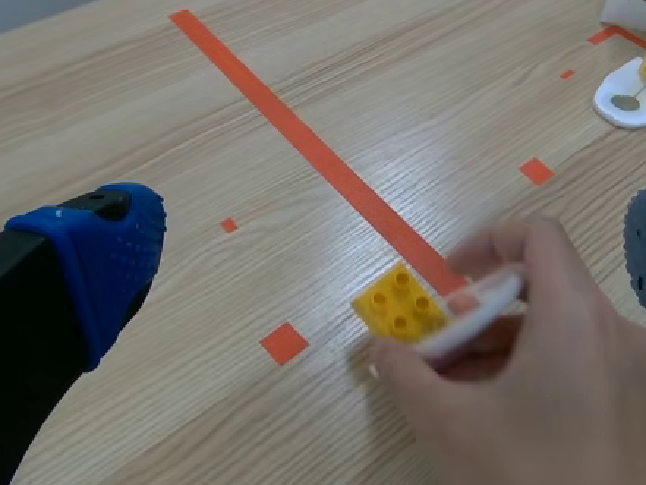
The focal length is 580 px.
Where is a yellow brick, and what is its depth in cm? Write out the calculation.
Pixel: (396, 306)
Edge pixels: (374, 333), (426, 290)
Apparent size = sqrt((426 - 374)^2 + (333 - 290)^2) = 67 px
Actual size: about 3.4 cm
Distance from the camera = focal length * actual size / apparent size = 580 * 3.4 / 67 = 29.4 cm
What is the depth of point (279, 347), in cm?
32.2
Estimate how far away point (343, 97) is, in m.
0.457
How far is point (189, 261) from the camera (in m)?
0.356
